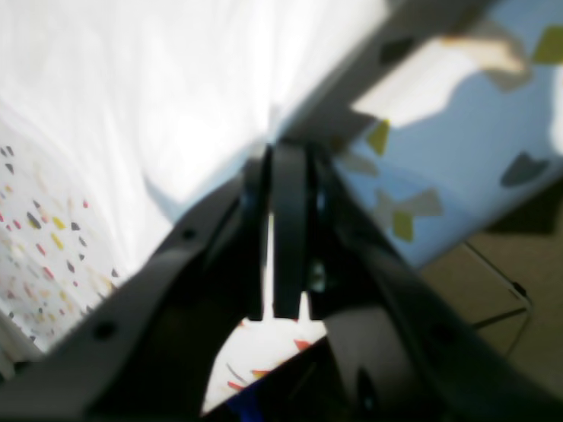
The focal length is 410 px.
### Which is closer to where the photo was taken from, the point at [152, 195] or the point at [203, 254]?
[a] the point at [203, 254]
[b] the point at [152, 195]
a

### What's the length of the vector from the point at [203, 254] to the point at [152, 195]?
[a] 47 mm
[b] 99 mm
b

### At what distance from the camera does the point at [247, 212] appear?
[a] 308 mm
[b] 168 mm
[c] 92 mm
c

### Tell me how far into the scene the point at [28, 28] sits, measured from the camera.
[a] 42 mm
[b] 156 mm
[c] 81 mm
b

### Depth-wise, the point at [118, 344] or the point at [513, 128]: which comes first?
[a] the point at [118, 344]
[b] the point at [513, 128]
a

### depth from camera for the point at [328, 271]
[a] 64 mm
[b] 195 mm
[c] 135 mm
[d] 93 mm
d

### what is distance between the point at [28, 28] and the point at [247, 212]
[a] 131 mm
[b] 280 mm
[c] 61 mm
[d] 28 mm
a

